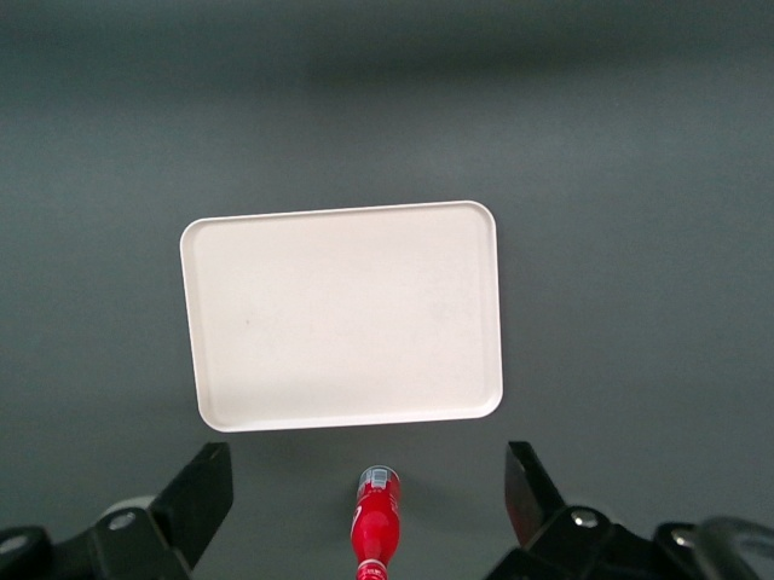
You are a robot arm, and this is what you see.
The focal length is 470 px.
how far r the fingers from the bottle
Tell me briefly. Around 0.378m, I'd say.
